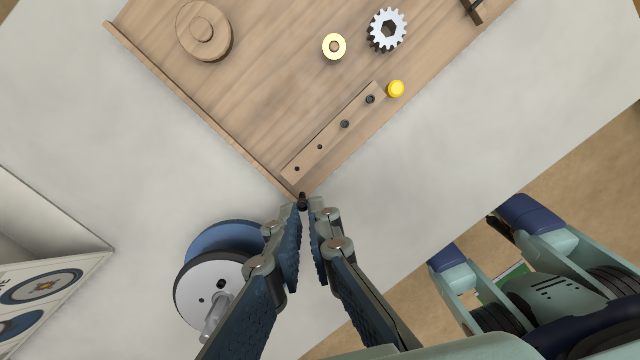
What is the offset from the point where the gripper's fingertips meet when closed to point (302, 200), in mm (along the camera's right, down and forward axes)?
(-2, -16, 12)

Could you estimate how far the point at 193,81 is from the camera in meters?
0.273

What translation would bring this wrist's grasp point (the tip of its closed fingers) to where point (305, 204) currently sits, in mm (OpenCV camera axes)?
(0, -13, 13)

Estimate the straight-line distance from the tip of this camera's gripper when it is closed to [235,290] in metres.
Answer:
0.172

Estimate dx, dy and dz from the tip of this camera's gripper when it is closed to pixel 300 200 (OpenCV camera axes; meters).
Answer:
(-0.004, -0.016, 0.012)

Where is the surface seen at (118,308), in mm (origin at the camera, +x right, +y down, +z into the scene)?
(-315, 201, 356)

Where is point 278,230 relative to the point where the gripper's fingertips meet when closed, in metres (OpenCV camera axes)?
(-0.014, -0.001, -0.028)

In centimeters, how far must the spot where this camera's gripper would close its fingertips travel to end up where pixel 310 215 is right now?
1.9

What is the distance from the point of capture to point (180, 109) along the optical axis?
288 mm

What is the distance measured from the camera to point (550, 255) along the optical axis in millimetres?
517

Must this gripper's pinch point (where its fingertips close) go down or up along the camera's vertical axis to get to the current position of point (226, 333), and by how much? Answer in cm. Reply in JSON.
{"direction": "down", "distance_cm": 1.8}

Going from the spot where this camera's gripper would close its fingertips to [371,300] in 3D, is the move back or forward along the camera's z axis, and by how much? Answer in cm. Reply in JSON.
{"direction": "back", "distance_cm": 9.4}

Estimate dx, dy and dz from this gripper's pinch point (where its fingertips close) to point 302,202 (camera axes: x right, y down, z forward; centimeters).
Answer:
(-0.2, -1.4, 1.2)

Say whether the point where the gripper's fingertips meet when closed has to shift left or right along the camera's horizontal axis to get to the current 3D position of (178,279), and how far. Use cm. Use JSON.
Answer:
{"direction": "left", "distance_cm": 15.6}

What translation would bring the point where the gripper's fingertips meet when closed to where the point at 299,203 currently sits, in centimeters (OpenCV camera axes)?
(-0.5, -1.4, 1.2)

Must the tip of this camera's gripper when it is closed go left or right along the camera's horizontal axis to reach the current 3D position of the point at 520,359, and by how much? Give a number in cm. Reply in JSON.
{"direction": "right", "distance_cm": 4.1}

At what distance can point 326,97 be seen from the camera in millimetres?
286

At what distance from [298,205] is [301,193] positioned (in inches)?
0.96
